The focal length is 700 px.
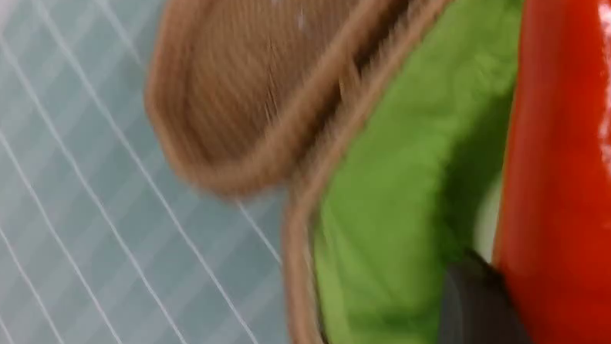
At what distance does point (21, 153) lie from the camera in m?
0.552

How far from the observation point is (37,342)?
543 millimetres

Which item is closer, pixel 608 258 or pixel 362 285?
pixel 608 258

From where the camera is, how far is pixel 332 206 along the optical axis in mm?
283

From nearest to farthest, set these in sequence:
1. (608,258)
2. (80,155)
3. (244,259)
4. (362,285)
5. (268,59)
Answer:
(608,258) → (362,285) → (268,59) → (244,259) → (80,155)

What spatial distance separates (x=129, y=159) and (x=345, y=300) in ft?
0.869

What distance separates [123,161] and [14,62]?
14.3 centimetres

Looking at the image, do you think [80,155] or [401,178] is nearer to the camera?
[401,178]

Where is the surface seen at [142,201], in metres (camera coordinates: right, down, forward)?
(-0.115, 0.021, 0.492)

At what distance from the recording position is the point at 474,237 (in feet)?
1.010

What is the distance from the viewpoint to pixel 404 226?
0.300 meters

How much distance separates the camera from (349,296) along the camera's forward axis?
283 mm

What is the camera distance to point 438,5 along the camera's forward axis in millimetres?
260

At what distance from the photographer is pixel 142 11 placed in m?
0.492

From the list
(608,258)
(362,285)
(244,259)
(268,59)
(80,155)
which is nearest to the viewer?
(608,258)

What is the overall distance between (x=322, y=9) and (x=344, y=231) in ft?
0.481

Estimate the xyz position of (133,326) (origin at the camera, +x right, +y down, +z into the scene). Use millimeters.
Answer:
(-122, 109, 497)

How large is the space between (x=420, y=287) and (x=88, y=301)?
306mm

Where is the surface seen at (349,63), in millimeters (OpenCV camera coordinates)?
(19, -48, 302)

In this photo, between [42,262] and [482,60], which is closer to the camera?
[482,60]

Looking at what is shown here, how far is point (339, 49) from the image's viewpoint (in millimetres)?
302

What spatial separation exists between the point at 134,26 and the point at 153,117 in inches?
4.88

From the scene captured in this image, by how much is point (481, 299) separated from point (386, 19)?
214 millimetres
